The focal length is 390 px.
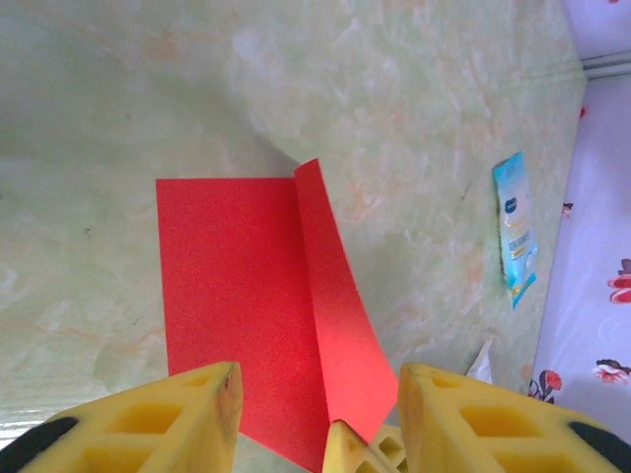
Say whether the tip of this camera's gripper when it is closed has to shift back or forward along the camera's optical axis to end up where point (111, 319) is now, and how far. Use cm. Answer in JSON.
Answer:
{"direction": "forward", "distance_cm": 6.2}

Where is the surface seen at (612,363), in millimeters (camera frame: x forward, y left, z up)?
(589, -457, -195)

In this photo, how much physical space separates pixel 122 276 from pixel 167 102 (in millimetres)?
75

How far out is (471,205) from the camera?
38.6 cm

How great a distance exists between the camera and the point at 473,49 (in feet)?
1.16

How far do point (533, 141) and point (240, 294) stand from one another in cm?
46.5

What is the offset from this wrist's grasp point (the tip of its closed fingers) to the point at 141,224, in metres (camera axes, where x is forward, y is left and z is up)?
(0.066, 0.074, 0.035)

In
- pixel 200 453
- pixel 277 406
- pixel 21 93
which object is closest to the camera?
pixel 200 453

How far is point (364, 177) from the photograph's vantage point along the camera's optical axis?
261mm

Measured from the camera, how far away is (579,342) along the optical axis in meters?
0.62

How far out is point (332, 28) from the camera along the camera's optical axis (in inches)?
8.88

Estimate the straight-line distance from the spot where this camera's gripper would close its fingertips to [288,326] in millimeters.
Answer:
133

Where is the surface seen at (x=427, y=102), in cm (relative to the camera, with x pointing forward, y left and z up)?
(30.7, -8.9, 10.6)

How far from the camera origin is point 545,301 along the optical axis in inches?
26.15

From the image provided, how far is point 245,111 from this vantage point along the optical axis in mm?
191

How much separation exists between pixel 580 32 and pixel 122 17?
69.0 centimetres

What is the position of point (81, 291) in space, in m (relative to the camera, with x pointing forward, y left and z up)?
(0.148, 0.090, -0.021)

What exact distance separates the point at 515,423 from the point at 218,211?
0.493 ft

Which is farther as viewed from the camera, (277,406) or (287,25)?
(277,406)

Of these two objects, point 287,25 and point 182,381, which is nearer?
point 182,381

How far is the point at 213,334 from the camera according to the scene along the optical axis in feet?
0.63

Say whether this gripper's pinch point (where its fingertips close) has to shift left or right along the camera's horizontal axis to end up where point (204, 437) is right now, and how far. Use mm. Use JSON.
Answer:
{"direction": "left", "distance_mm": 21}

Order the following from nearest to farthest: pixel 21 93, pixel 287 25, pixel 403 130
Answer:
pixel 21 93
pixel 287 25
pixel 403 130

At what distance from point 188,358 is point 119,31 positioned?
0.14m

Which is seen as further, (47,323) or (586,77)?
(586,77)

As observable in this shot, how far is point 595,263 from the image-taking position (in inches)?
24.62

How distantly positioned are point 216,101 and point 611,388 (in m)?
0.71
